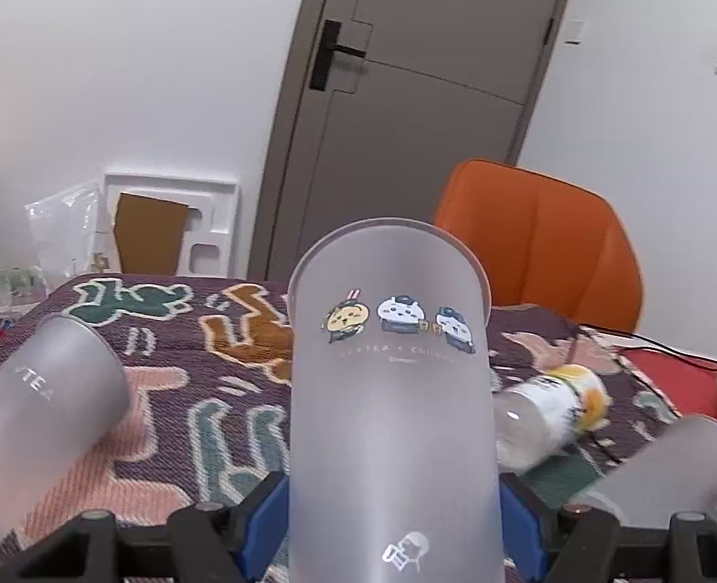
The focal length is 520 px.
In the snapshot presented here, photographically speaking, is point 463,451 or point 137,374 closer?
point 463,451

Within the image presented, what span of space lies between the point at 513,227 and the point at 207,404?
0.689 meters

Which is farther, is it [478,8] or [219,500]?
[478,8]

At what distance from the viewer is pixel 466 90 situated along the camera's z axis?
1.699 metres

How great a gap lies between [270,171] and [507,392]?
1457mm

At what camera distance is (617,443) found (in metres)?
0.434

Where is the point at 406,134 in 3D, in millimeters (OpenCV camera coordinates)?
(158, -543, 1728)

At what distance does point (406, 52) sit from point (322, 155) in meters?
0.447

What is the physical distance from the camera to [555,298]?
0.946m

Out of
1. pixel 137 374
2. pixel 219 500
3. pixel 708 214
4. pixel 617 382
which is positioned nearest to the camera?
pixel 219 500

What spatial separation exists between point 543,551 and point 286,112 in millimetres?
1672

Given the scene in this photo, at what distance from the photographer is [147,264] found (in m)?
1.629

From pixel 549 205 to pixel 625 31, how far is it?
0.871 meters

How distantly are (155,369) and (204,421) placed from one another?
0.249 ft

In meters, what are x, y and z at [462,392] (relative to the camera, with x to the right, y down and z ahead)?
(0.027, 0.026, 0.130)

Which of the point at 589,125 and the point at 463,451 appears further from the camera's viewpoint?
the point at 589,125

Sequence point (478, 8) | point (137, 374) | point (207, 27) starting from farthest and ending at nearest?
point (478, 8) → point (207, 27) → point (137, 374)

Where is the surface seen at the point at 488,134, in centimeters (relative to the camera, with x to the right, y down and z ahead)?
(45.7, -57.6, 178.6)

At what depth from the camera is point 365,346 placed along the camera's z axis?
0.136 metres

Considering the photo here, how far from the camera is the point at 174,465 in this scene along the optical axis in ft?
0.996

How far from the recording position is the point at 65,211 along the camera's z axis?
1.395 meters

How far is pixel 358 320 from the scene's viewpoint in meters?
0.142

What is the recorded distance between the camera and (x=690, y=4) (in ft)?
3.414
